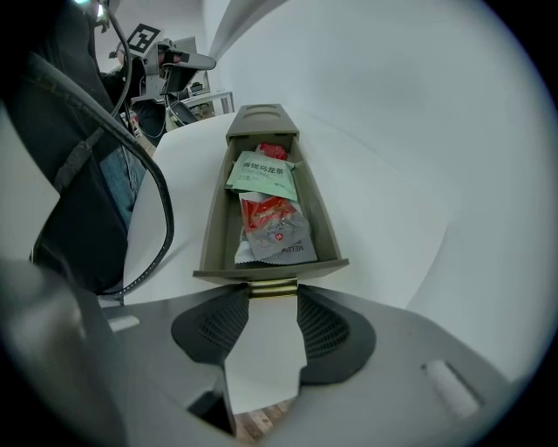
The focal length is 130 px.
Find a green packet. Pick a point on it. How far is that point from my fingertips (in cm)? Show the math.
Where the fingertips would meet: pixel (268, 282), depth: about 10.7 cm
Green packet: pixel (261, 175), depth: about 16.5 cm
Ahead = object depth - fingertip depth = 16.5 - 10.7 = 5.8 cm
Right of the fingertips: about -1.3 cm
Down from the fingertips: about -11.1 cm
Straight-line distance = sqrt(ahead^2 + right^2 + down^2) = sqrt(5.8^2 + (-1.3)^2 + (-11.1)^2) = 12.6 cm
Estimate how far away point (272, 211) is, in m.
0.143
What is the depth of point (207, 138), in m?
0.329
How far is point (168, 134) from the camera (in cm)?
38.7
